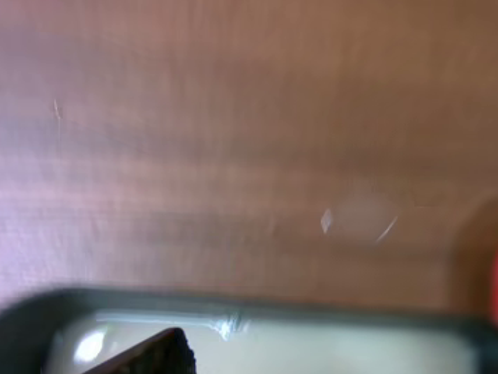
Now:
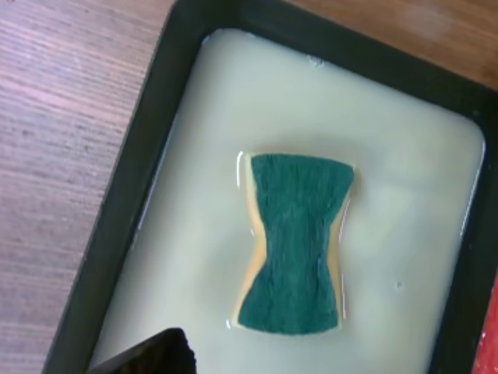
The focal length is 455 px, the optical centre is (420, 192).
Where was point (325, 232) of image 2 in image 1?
out of view
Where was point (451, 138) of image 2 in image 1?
[429, 367]
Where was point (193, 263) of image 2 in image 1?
out of view
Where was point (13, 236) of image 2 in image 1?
out of view
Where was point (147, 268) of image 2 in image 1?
out of view
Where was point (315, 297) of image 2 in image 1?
out of view
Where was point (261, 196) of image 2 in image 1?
out of view
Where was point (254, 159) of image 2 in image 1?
out of view
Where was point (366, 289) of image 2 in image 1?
out of view
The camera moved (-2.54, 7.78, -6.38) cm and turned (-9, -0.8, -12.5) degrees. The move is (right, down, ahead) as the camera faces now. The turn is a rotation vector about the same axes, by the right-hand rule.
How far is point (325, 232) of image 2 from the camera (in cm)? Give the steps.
In image 1: out of view, so can't triangulate
Depth ~ 22.9 cm
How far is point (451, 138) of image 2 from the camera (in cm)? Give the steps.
In image 1: (429, 367)
Lens distortion: small
With the camera's turn undone = (429, 367) rotated by (9, 0.8, 12.5) degrees = (406, 288)
Shift in y = 288 - 138 = 150 px
Pixels from centre = 288 - 192 = 96 px
Depth = (focal length * move down - pixels from centre * move ahead) / shift = (455 * 7.78 - 96 * (-6.38)) / 150 = (3539.9 - (-612.48)) / 150 = 4152.38 / 150 = 27.7 cm
